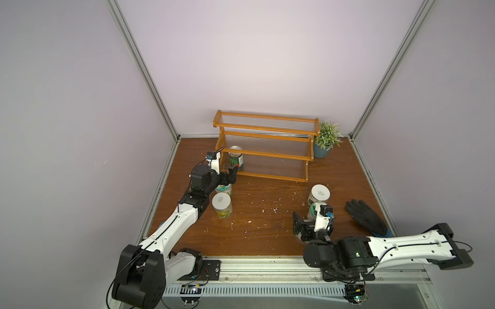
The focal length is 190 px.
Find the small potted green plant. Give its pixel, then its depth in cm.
(330, 137), 98.1 cm
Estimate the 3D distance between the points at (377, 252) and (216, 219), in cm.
64.5
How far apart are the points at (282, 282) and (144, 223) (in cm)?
70.5
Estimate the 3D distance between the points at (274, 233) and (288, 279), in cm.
17.8
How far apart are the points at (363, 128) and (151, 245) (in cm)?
123.8
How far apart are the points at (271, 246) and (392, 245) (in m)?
0.46
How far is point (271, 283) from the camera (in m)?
0.73
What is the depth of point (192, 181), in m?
0.63
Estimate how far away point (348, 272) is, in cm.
48.5
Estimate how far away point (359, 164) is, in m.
1.12
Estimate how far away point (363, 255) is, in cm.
47.9
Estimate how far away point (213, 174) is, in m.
0.73
